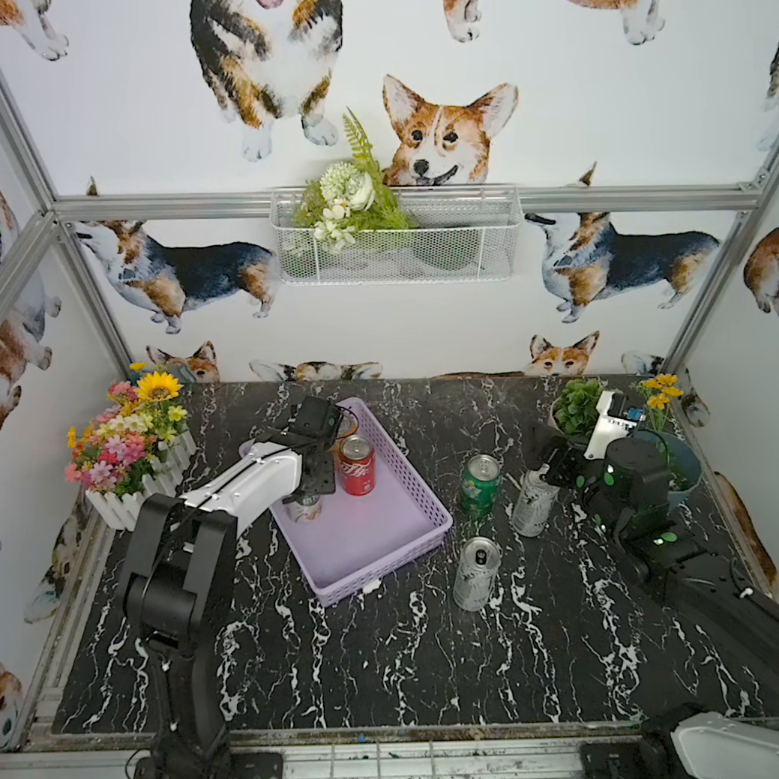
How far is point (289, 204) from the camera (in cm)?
92.2
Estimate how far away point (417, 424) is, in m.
1.172
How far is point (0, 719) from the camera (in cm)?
81.7
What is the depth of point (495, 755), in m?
0.786
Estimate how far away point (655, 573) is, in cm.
59.3
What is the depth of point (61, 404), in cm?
96.9
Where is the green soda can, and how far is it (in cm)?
(479, 488), 95.6 cm
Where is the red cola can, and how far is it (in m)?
(358, 452), 0.975 m
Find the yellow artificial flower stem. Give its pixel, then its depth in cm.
(658, 390), 96.3 cm
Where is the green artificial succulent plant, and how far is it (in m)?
(577, 408), 0.998 m
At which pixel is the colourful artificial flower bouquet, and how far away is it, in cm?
(115, 453), 89.3 cm
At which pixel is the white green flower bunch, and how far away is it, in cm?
(351, 197), 79.2 cm
